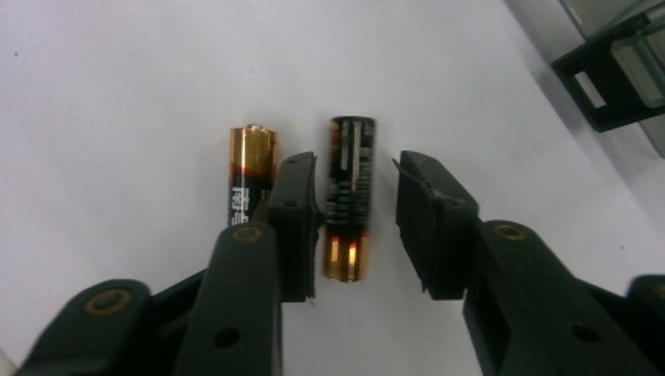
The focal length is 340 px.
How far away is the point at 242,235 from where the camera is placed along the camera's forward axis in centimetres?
7.1

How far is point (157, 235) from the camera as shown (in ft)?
0.373

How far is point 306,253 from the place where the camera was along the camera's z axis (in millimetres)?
76

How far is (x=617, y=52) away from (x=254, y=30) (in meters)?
0.103

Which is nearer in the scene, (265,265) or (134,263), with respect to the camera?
(265,265)

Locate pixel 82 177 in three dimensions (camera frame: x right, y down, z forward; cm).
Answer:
(-8.2, -0.3, 11.1)

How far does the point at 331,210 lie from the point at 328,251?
0.042ft

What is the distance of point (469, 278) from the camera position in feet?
0.251

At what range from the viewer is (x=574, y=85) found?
106mm

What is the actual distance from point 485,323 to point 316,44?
0.298 feet

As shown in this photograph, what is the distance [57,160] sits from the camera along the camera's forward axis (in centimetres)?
11.0

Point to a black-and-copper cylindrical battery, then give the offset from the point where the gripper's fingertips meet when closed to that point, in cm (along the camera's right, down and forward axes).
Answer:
[350, 195], offset (-0.3, -0.4, -1.1)

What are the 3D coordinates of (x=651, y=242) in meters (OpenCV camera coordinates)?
(0.111, 0.019, 0.118)

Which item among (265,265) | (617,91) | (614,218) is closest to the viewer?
(265,265)

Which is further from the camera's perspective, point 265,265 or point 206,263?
point 206,263

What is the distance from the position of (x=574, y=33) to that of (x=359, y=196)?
3.47 inches

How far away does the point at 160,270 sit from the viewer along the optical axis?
11.5 centimetres

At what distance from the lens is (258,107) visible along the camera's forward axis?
0.361 ft
